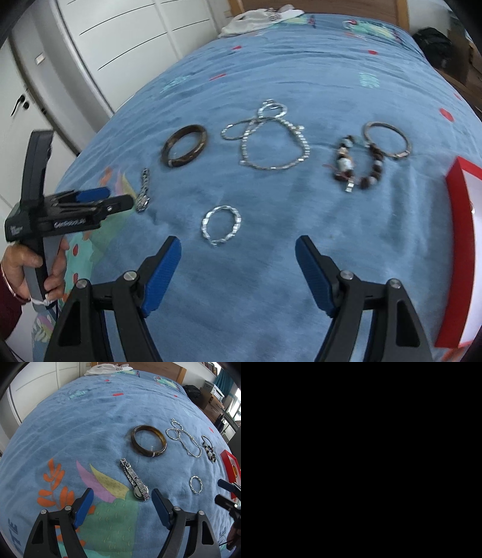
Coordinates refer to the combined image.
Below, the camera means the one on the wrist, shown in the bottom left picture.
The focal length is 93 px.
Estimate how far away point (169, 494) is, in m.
0.133
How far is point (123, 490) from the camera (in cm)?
13.0
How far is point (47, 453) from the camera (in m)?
0.139
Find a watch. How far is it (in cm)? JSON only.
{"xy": [134, 481], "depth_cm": 13.7}
